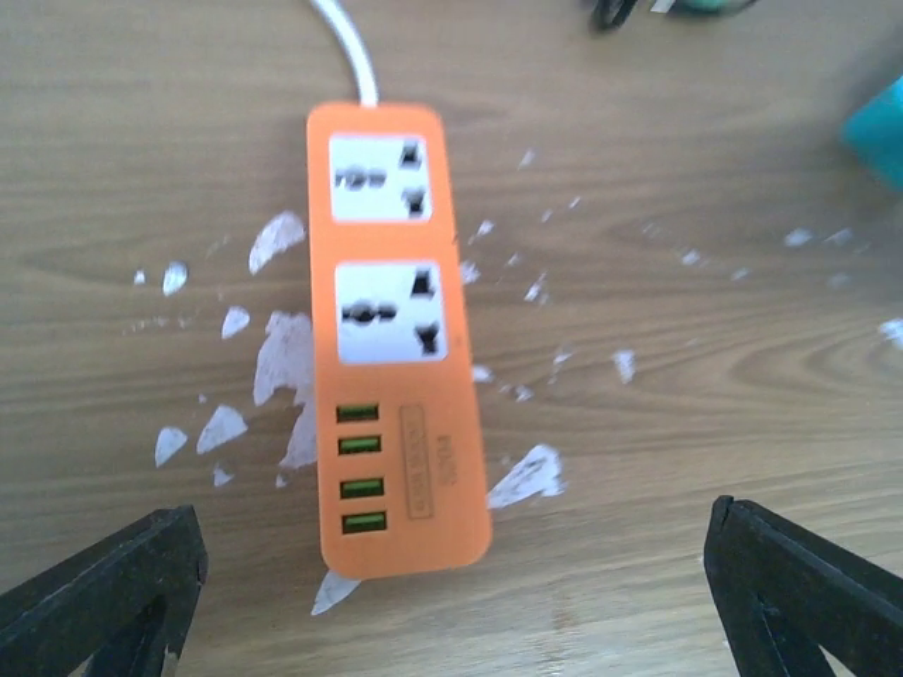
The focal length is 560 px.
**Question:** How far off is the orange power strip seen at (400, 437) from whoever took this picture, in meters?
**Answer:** 0.164 meters

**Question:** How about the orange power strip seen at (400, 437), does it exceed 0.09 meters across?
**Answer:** Nope

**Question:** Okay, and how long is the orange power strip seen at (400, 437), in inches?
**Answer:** 6.2 inches

